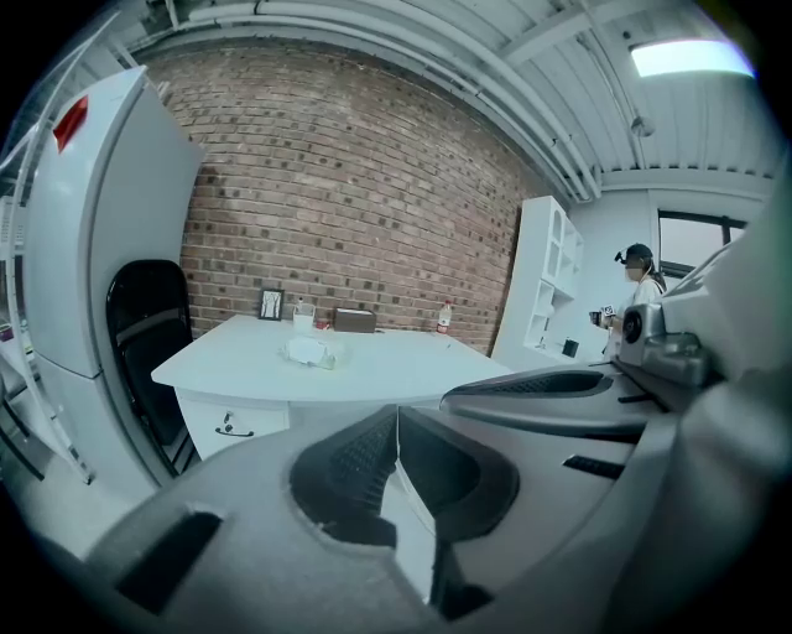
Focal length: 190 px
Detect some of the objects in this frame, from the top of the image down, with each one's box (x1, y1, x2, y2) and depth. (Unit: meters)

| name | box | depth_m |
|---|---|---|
| white shelf | [551, 209, 564, 243] | 1.094 |
| white shelf | [546, 241, 561, 279] | 1.145 |
| white shelf | [533, 280, 554, 317] | 1.185 |
| black picture frame | [259, 289, 285, 321] | 0.786 |
| white bottle | [437, 300, 452, 334] | 1.020 |
| brown box | [333, 308, 376, 333] | 0.844 |
| white shelf | [525, 315, 548, 345] | 1.225 |

